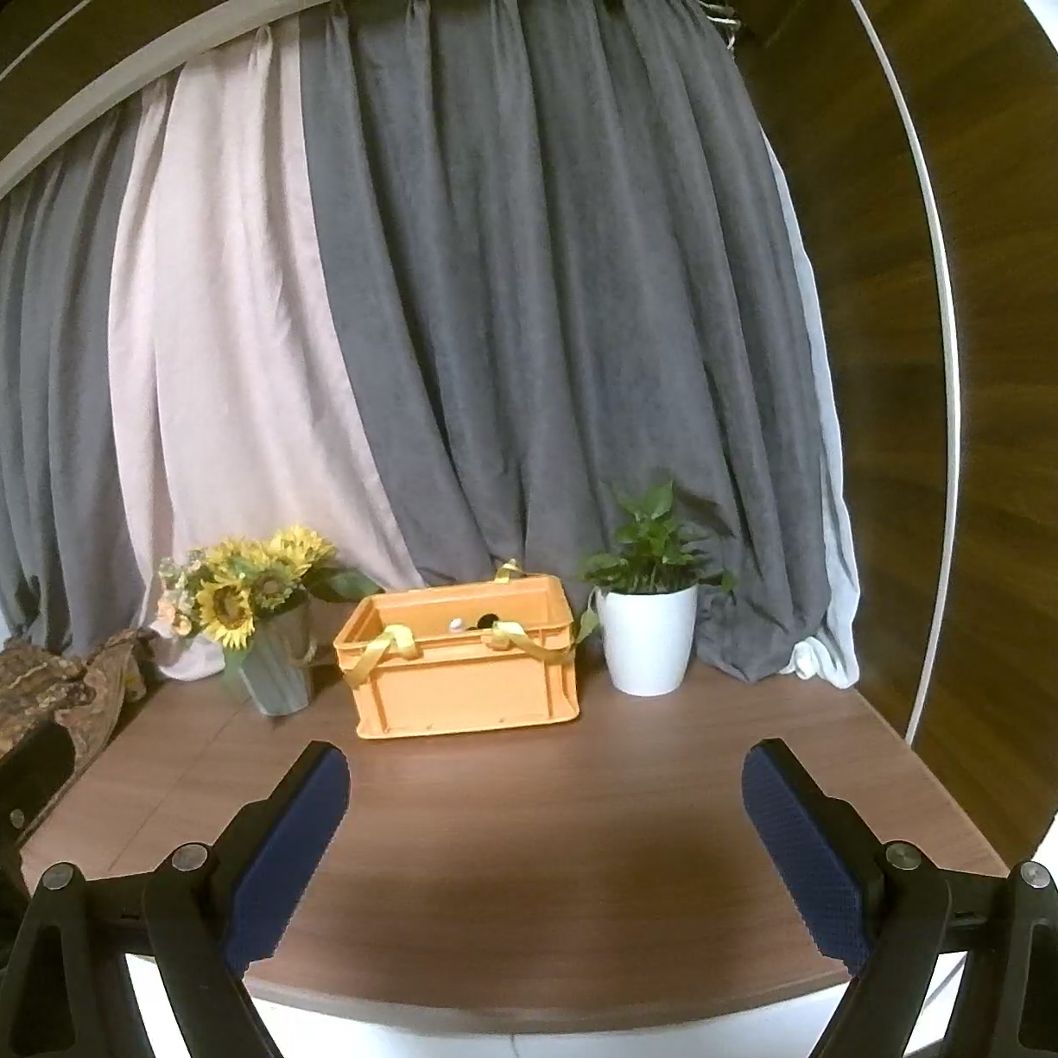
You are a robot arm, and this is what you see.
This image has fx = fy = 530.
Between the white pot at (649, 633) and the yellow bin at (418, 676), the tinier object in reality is the white pot.
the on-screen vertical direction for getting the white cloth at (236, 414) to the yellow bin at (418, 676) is down
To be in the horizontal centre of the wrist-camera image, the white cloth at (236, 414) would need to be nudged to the right.
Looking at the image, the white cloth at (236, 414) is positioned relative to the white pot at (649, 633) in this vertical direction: up.
